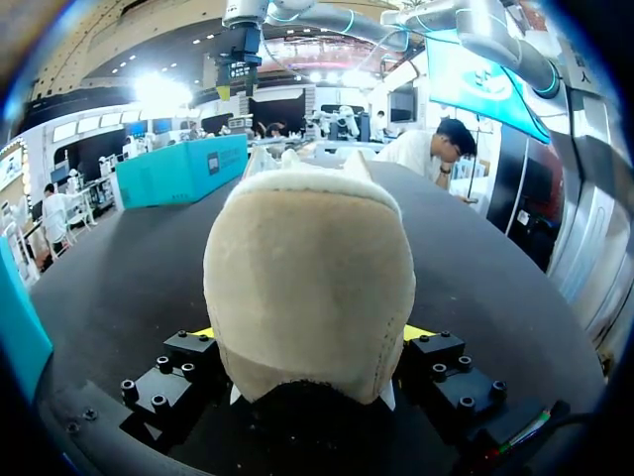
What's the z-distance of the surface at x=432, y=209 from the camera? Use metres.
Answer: Roughly 0.371 metres.
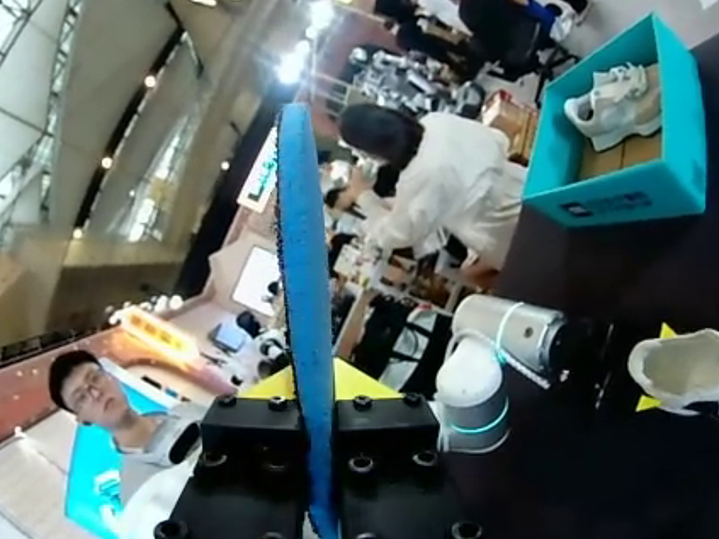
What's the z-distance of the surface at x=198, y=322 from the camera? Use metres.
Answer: Roughly 6.019 metres.
